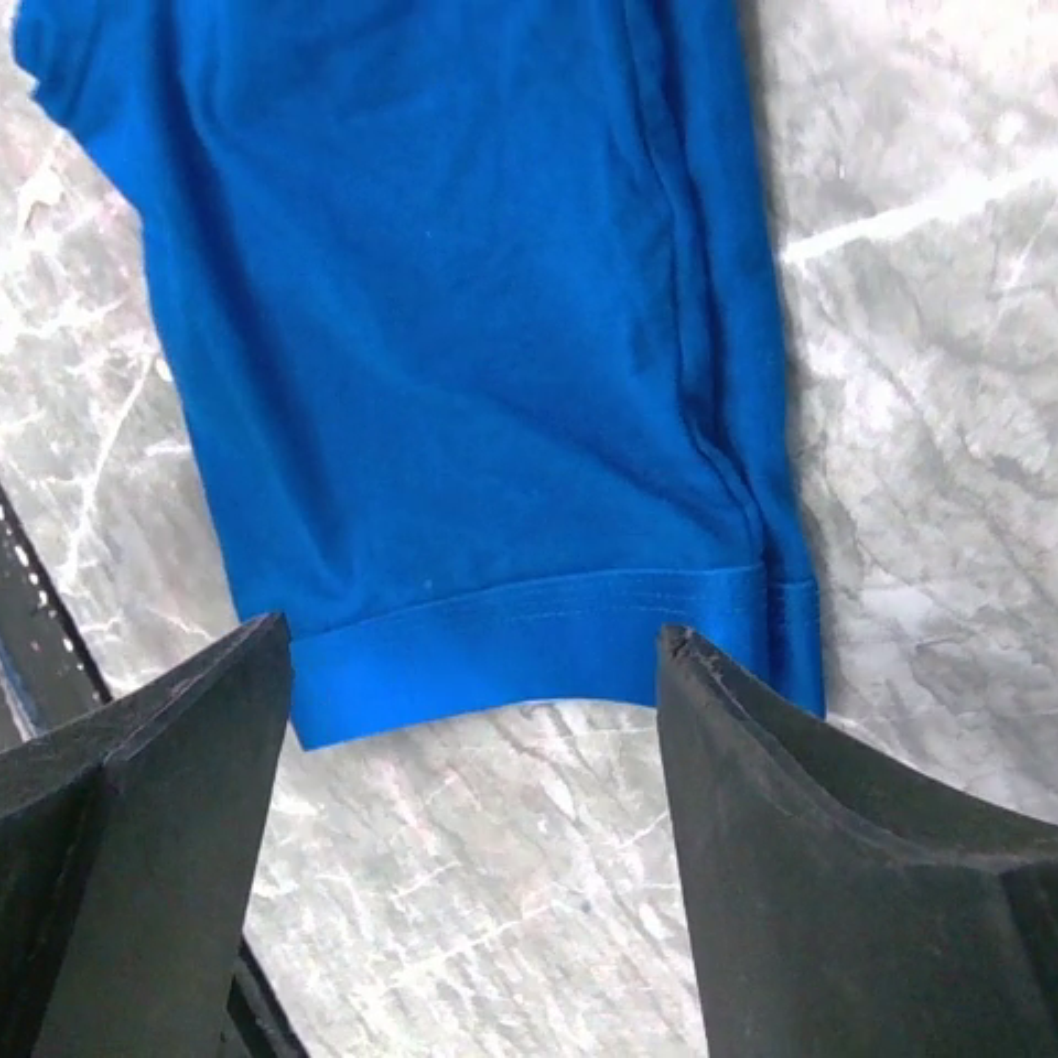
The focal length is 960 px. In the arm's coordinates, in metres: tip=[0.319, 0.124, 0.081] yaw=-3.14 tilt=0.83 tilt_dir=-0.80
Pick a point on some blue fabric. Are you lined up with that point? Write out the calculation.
Blue fabric: at (441, 188)
Where the gripper would land if lowered vertically: (662, 541)
Error right in the image ≈ -0.058 m
Error up in the image ≈ 0.070 m
Image right, in the arm's axes = (cos(yaw), sin(yaw)) = (cos(-3.14), sin(-3.14)) = (-1.000, -0.002)
Image up, in the arm's axes = (-sin(yaw), cos(yaw)) = (0.002, -1.000)
Move = error right × image right + error up × image up = -0.058 × (-1.000, -0.002) + 0.070 × (0.002, -1.000) = (0.058, -0.070) m
New position = tip + move = (0.319, 0.124) + (0.058, -0.070) = (0.377, 0.054) m
Length of the move = √(0.058² + (-0.070)²) = 0.091 m
Lined up (within 0.02 m)? 0.091 ≥ 0.02, so no
